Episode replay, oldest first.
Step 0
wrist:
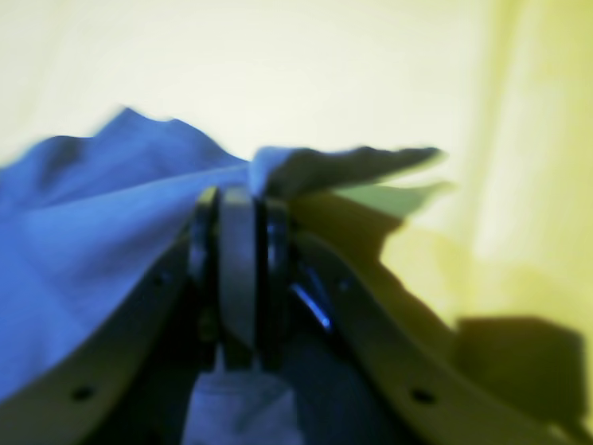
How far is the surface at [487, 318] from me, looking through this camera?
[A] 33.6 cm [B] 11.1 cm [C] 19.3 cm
C
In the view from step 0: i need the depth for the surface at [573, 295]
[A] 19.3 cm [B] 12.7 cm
A
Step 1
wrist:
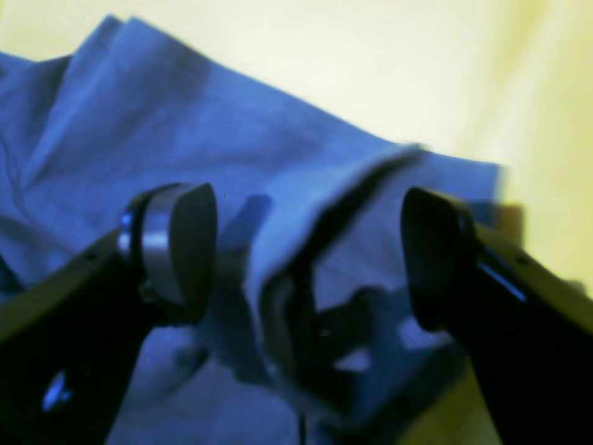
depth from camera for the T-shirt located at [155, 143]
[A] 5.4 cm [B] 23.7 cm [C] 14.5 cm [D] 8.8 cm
C
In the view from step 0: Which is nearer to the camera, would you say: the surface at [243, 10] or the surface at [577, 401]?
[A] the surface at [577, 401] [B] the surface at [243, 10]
A
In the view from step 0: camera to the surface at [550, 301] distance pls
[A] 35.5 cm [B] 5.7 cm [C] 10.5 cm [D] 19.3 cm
D
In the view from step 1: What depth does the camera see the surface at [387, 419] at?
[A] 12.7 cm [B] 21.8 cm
A
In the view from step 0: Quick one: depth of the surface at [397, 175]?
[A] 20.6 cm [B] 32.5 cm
A
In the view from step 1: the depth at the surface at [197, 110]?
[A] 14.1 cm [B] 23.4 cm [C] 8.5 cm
A
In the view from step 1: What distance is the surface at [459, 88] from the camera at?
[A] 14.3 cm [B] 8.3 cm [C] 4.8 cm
A
